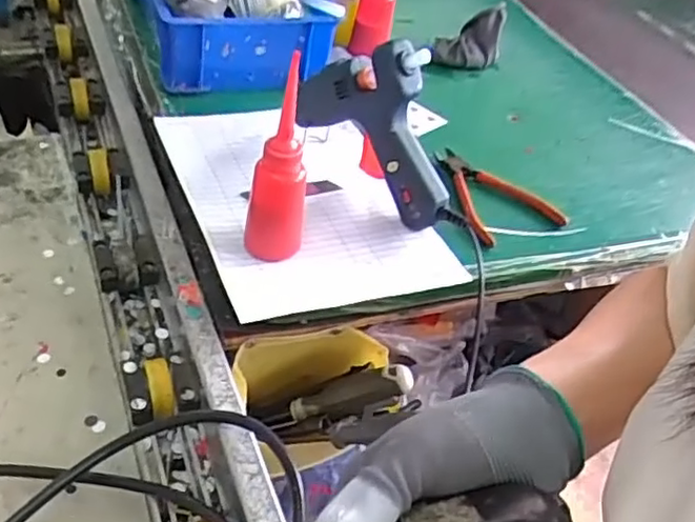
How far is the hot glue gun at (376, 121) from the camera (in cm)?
61.6
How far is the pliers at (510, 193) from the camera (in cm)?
66.7
